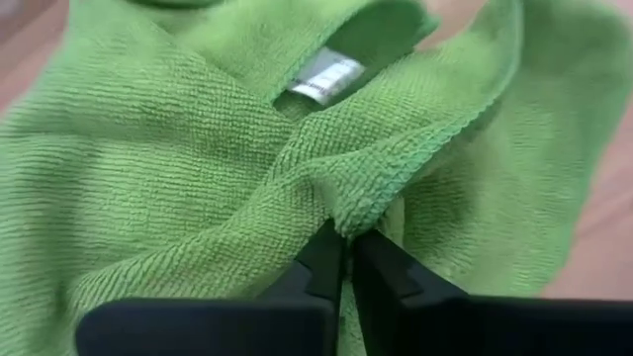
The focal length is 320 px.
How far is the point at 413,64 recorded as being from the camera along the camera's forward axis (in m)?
0.12

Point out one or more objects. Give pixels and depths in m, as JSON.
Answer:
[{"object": "lime green towel", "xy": [198, 169], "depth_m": 0.117}]

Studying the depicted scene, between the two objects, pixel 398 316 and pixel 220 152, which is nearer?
pixel 398 316

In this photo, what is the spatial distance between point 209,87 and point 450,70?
0.09m

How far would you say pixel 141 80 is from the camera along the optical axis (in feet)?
0.36

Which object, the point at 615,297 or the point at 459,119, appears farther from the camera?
the point at 615,297

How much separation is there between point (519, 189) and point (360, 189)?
0.09 metres

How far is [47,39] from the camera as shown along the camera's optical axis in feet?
0.48

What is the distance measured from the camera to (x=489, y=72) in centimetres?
12.3

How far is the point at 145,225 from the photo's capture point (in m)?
0.11

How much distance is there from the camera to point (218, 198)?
117 millimetres

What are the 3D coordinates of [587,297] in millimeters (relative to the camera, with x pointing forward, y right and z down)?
(170, 145, 63)

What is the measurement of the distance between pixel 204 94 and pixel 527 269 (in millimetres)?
153

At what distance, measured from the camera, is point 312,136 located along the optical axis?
0.355ft

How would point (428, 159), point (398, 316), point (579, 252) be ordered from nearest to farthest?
point (398, 316)
point (428, 159)
point (579, 252)

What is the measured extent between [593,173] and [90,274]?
21.4 centimetres

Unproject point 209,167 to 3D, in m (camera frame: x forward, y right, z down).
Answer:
(0.118, -0.040, -0.005)

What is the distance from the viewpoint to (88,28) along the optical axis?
0.388 feet
